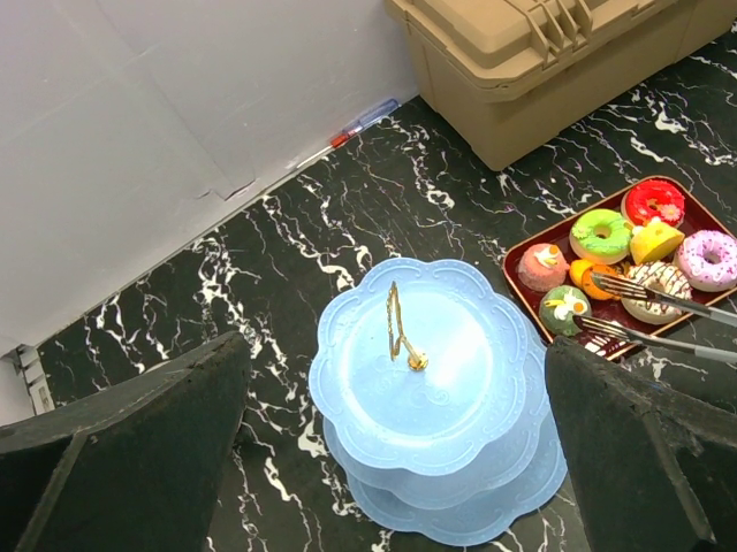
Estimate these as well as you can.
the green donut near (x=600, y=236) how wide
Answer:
Best guess: 64 mm.
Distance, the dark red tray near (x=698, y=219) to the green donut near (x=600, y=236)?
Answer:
Estimated: 115 mm.
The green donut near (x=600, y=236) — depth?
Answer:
Roughly 586 mm.
